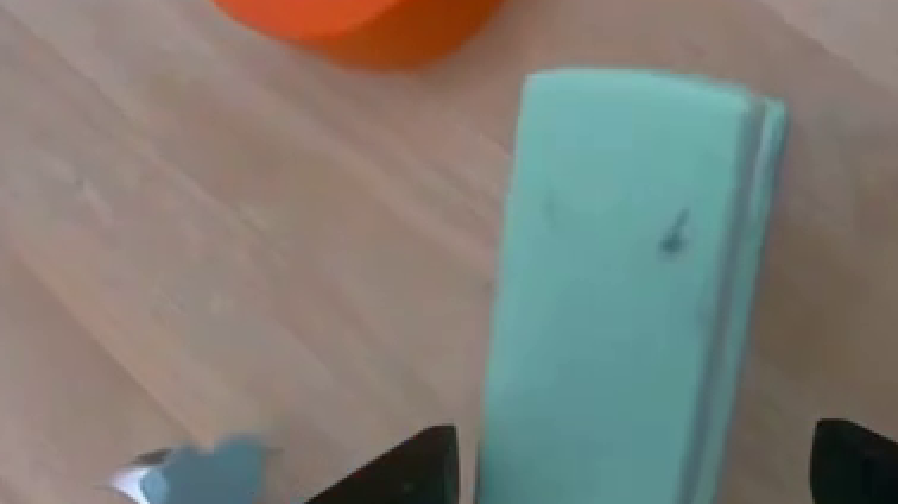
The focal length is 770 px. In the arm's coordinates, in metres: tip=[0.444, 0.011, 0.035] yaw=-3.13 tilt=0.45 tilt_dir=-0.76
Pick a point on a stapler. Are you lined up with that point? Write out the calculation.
Stapler: at (616, 400)
Going straight down, the gripper lands at: (632, 450)
Gap right in the picture ≈ 0.001 m
Gap up in the picture ≈ 0.009 m
Picture right, in the arm's axes = (cos(yaw), sin(yaw)) = (cos(-3.13), sin(-3.13)) = (-1.000, -0.012)
Picture up, in the arm's axes = (-sin(yaw), cos(yaw)) = (0.012, -1.000)
Move = gap right · picture right + gap up · picture up = 0.001 · (-1.000, -0.012) + 0.009 · (0.012, -1.000) = (-0.001, -0.009) m
Target = tip + move = (0.444, 0.011) + (-0.001, -0.009) = (0.443, 0.002) m
Length of the move = √((-0.001)² + (-0.009)²) = 0.009 m
Lined up (within 0.02 m)? 0.009 < 0.02, so yes
